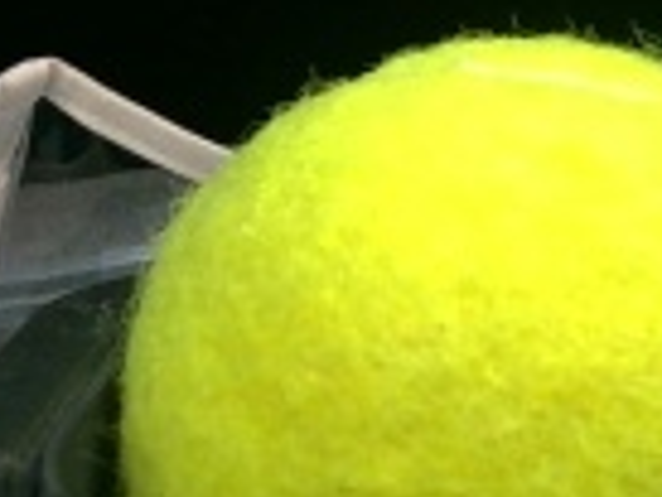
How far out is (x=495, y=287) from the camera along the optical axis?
0.063 meters

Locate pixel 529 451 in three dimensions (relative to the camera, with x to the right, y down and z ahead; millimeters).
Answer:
(12, 12, 62)

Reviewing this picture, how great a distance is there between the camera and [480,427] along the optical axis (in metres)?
0.063

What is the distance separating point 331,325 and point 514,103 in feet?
0.066

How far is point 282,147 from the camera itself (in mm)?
76

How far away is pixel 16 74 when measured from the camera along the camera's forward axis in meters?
0.247

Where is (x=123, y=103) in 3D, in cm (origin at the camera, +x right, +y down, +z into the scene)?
(-4.9, -3.5, 25.8)

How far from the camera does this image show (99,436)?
7.9 cm

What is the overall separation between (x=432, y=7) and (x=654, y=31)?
349 millimetres

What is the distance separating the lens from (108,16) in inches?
48.72

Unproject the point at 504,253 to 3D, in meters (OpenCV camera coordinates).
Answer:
(0.011, 0.000, 0.064)

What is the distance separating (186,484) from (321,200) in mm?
22

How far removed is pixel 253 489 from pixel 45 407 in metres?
0.018

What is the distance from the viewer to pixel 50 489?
2.78 inches

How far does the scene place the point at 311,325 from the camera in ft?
0.218

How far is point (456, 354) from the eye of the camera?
0.063 meters

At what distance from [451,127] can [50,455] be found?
35mm
